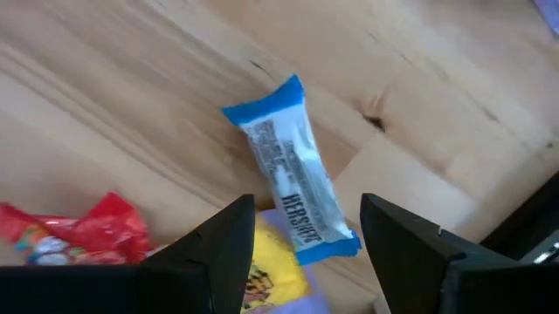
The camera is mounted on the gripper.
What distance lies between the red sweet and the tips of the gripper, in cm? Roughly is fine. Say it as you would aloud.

ten centimetres

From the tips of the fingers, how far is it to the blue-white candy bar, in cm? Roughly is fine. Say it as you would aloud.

two centimetres

